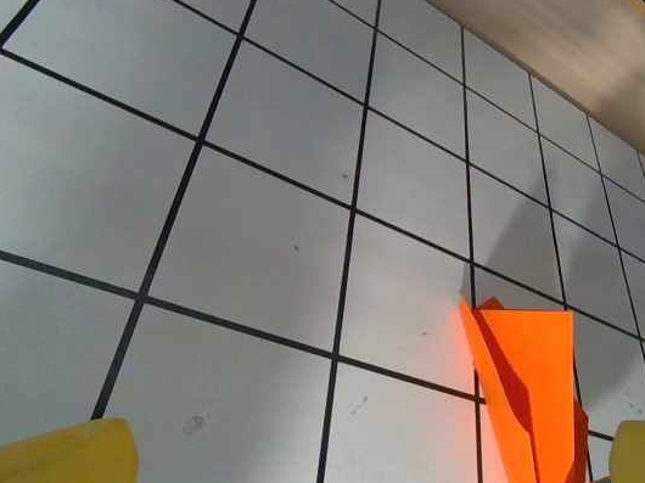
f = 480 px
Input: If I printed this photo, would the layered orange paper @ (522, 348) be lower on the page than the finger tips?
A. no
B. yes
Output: A
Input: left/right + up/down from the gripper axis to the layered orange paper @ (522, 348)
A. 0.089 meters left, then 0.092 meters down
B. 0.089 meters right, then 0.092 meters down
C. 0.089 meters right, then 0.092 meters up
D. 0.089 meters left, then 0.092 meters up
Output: B
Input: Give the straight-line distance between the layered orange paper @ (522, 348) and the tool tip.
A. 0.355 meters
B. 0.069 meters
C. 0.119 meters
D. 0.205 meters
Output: D
